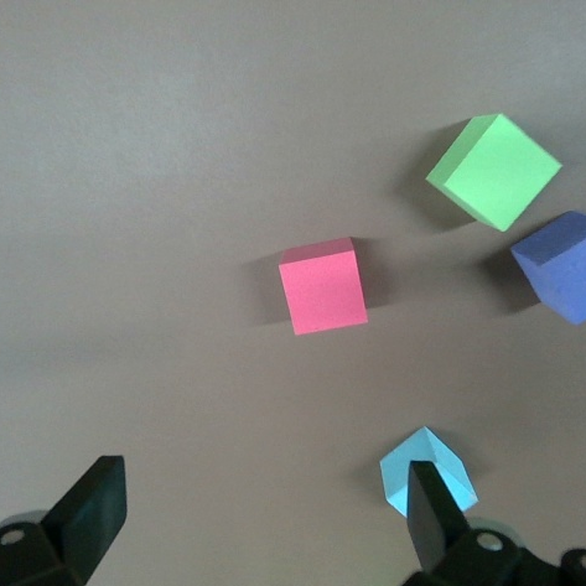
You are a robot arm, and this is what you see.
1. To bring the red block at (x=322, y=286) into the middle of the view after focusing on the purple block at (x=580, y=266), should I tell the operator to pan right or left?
left
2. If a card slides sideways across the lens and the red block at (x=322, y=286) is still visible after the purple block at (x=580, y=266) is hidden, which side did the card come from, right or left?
right
